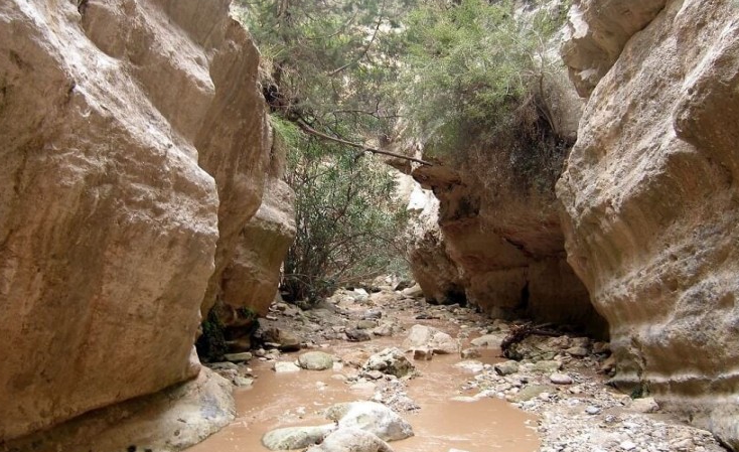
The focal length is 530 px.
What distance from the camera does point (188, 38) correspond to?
14.5ft

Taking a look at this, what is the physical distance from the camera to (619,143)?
5.26 meters

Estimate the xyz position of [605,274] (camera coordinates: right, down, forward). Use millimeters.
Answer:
(2622, 537, 5959)

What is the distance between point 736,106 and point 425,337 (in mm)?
6351

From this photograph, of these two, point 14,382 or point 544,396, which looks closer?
point 14,382

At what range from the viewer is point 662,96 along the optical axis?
15.2 ft

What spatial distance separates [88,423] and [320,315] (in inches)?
311

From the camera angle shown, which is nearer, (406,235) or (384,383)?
(384,383)

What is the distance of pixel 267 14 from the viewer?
898 cm

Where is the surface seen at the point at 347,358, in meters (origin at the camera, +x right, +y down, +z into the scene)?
(-0.31, 1.90, 7.63)

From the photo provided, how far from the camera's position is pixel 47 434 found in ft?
10.9

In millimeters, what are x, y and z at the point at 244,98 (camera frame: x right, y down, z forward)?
(-1482, -1510, 6233)

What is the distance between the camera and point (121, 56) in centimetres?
353

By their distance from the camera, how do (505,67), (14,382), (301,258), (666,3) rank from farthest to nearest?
1. (301,258)
2. (505,67)
3. (666,3)
4. (14,382)

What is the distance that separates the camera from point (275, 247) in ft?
27.0

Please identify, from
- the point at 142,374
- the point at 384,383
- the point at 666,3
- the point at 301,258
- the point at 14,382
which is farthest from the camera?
the point at 301,258

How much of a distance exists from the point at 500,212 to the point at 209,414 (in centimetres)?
687

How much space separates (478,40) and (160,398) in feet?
23.7

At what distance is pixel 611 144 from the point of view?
5418mm

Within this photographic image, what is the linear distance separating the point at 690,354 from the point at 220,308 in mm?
5654

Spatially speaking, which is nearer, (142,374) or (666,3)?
(142,374)

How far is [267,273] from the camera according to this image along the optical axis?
815 centimetres

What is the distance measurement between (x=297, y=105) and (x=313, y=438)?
648 cm
